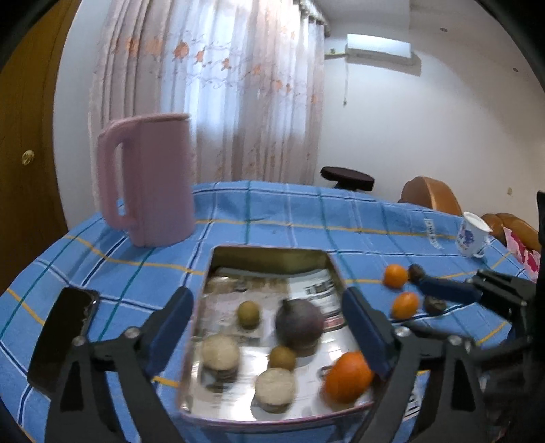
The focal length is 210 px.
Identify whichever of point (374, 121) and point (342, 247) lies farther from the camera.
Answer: point (374, 121)
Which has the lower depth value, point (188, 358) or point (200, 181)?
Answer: point (188, 358)
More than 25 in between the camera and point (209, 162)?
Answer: yep
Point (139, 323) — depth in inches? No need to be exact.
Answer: 7 in
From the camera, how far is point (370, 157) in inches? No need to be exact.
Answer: 88 in
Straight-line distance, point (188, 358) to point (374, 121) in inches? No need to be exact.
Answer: 108 in
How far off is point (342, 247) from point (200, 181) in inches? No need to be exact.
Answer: 42 in
